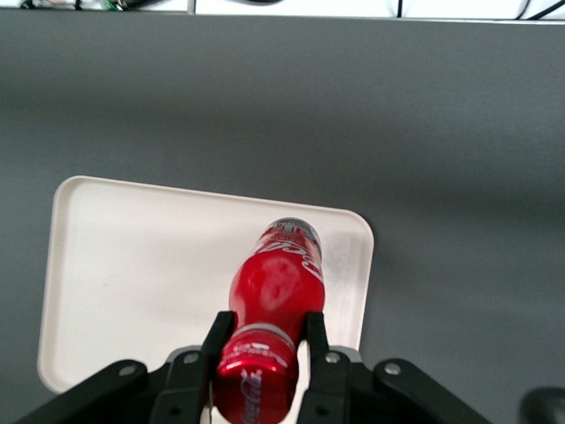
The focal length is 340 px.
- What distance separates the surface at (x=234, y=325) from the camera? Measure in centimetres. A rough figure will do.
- 15 centimetres
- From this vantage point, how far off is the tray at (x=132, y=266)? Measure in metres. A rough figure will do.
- 0.40 metres
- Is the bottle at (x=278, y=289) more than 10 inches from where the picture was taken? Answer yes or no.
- No
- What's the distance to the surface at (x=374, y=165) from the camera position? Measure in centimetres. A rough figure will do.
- 37 centimetres
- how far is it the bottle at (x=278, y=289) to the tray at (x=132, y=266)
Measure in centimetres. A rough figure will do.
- 31 centimetres
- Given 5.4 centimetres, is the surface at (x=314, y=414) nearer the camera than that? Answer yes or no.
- No
